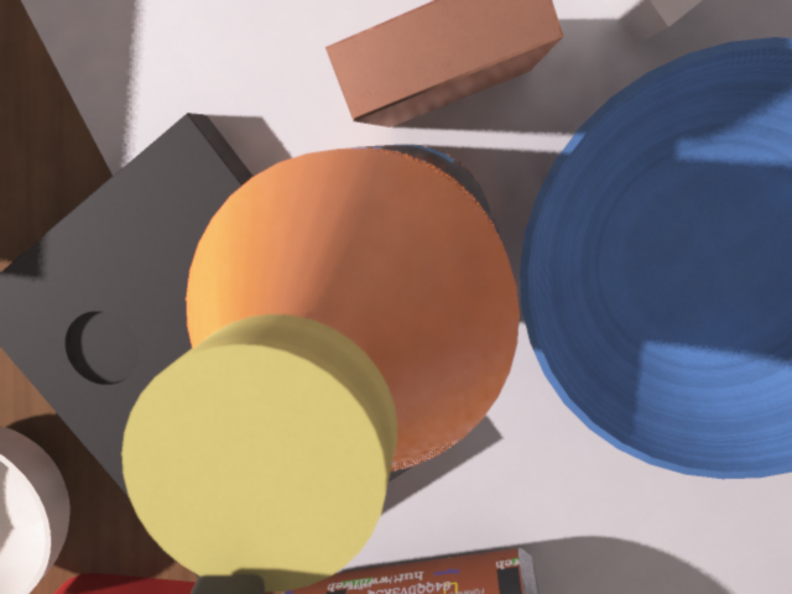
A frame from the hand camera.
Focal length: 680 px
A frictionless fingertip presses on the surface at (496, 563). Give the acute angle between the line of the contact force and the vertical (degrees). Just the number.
84
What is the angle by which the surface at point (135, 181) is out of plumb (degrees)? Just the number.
90
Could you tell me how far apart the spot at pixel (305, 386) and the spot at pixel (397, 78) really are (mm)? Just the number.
128
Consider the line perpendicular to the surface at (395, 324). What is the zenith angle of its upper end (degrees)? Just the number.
64
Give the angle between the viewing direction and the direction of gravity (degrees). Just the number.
14
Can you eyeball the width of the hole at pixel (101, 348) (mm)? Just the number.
33
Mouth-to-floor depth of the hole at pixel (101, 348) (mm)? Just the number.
4
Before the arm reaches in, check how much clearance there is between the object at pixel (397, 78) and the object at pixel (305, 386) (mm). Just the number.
7
